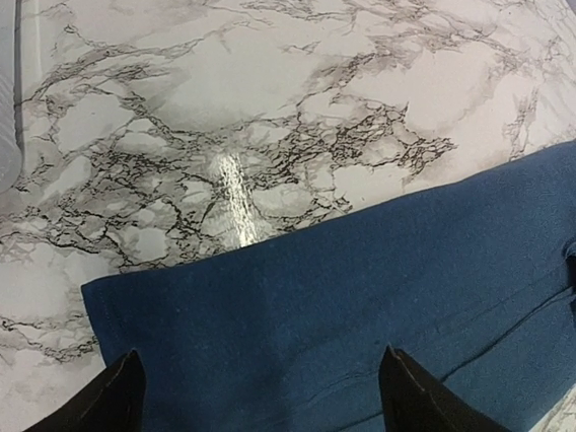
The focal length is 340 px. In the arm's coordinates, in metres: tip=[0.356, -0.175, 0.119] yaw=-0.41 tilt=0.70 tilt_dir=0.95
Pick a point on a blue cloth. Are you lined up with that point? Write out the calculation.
Blue cloth: at (265, 336)
Spot straight below the gripper: (232, 328)
Error right in the image ≈ 0.020 m
Error up in the image ≈ -0.006 m
Image right, in the arm's axes = (cos(yaw), sin(yaw)) = (cos(-0.41), sin(-0.41)) = (0.917, -0.399)
Image up, in the arm's axes = (-sin(yaw), cos(yaw)) = (0.399, 0.917)
Move = error right × image right + error up × image up = 0.020 × (0.917, -0.399) + (-0.006) × (0.399, 0.917) = (0.016, -0.013) m
New position = tip + move = (0.356, -0.175) + (0.016, -0.013) = (0.372, -0.188) m
Length of the move = √(0.016² + (-0.013)²) = 0.021 m
Lined up (within 0.02 m)? 0.021 ≥ 0.02, so no
